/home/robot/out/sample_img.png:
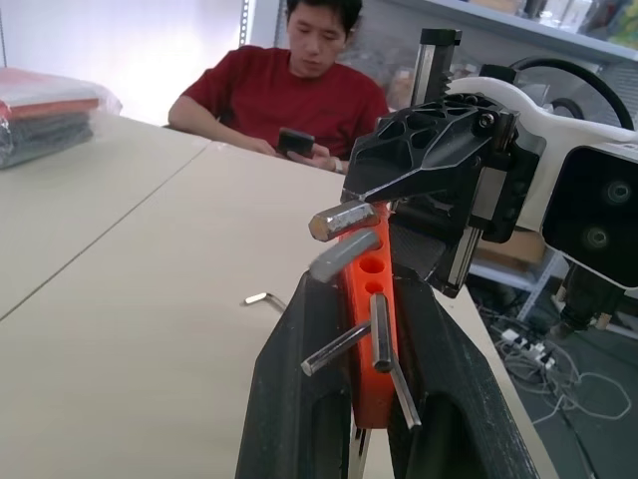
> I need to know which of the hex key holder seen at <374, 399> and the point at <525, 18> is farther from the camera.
point at <525, 18>
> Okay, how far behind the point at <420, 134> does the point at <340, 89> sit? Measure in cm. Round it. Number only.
93
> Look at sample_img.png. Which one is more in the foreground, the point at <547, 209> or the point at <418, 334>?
point at <418, 334>
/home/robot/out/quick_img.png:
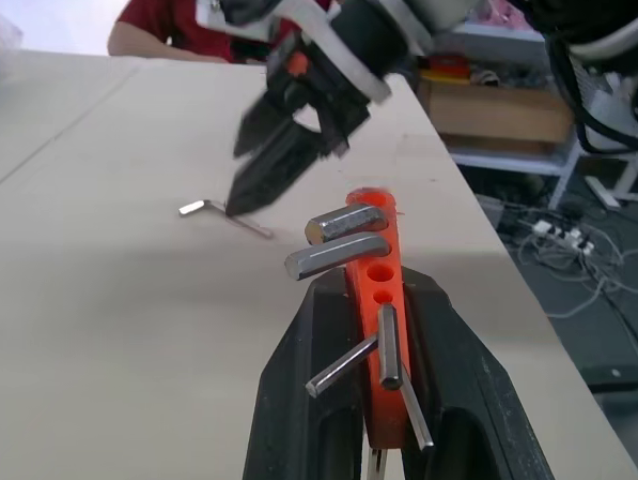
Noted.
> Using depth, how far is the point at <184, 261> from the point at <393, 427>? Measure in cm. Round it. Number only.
22
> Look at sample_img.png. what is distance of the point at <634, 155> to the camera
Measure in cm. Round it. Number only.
12
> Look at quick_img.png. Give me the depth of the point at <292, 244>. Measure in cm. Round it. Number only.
28
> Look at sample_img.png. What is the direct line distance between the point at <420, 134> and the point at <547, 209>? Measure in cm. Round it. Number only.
7
